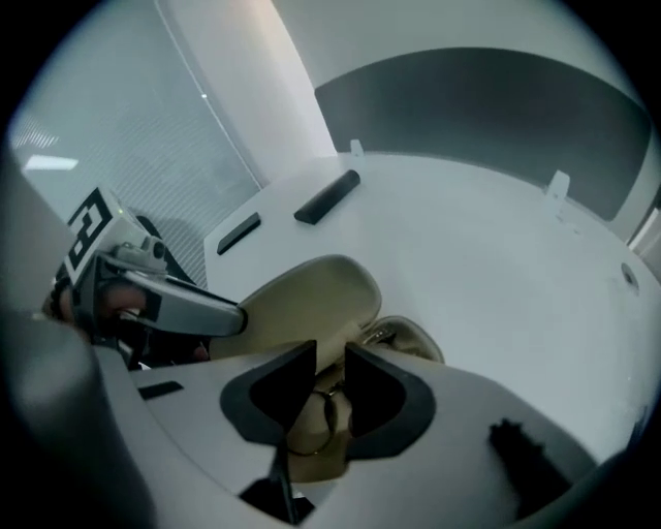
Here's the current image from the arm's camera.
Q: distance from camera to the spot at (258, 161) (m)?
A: Maybe 0.579 m.
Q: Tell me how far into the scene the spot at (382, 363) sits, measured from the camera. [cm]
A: 6.8 cm.
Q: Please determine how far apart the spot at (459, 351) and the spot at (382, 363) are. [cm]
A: Best guess: 10.4 cm.
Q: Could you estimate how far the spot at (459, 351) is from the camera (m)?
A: It's roughly 0.108 m from the lens.
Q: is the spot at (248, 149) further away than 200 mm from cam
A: Yes.
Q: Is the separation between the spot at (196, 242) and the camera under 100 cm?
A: Yes.
